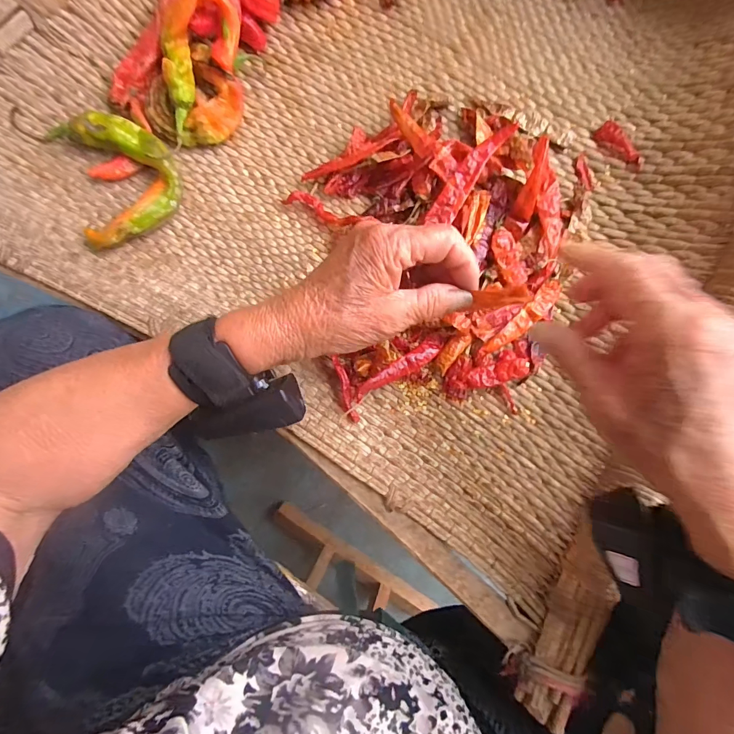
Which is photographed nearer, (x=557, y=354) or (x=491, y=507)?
(x=557, y=354)

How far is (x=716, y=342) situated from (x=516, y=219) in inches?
7.88

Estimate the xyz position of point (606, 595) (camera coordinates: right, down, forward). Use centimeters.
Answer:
(16.5, 15.7, 26.6)

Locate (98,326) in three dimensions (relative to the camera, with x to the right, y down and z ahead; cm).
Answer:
(-19.4, -2.9, 28.0)

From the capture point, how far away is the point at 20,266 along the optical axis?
301mm

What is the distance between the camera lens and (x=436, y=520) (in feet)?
0.989

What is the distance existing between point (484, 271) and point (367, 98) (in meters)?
0.202

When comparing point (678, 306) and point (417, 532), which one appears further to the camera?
point (417, 532)

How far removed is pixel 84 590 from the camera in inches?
10.55

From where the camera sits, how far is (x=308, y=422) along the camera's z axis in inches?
12.13

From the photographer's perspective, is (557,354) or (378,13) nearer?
(557,354)

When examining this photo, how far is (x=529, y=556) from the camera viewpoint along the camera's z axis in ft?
0.962

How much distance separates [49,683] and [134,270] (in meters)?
0.305

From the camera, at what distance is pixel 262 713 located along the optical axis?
0.226 m

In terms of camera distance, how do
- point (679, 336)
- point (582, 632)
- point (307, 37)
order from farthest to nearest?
point (307, 37) → point (582, 632) → point (679, 336)

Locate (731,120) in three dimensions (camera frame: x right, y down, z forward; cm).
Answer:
(30.5, -20.6, 32.4)

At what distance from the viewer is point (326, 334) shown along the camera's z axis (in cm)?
21.7

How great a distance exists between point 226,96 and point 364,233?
0.243 meters

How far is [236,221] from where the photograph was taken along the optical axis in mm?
348

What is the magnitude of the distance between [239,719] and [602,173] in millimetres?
500

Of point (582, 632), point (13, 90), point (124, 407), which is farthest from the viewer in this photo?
point (13, 90)

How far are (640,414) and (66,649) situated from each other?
1.287ft

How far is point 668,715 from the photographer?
222 mm
